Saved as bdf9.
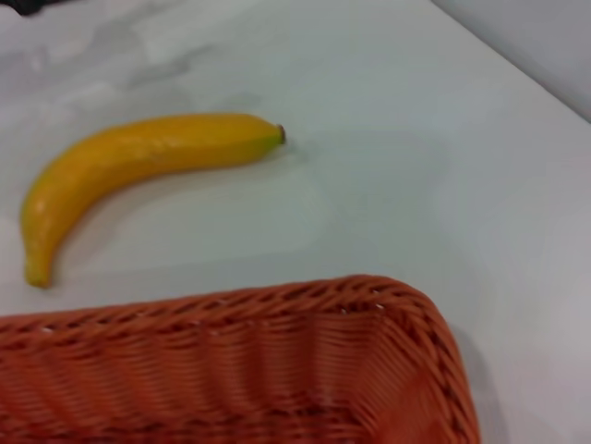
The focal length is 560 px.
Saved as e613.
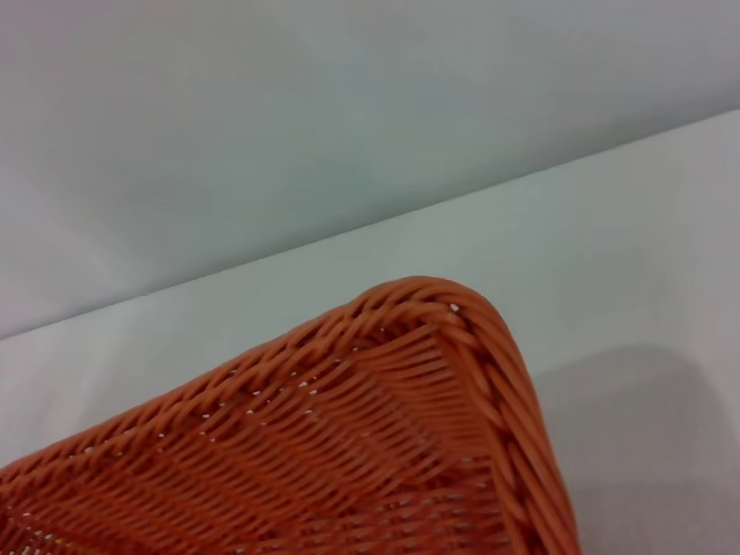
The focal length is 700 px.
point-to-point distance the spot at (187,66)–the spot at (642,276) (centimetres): 27.9
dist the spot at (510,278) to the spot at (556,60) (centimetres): 12.3
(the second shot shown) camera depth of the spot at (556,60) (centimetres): 38.9
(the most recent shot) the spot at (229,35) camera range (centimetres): 39.4
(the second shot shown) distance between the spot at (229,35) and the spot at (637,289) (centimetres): 25.8
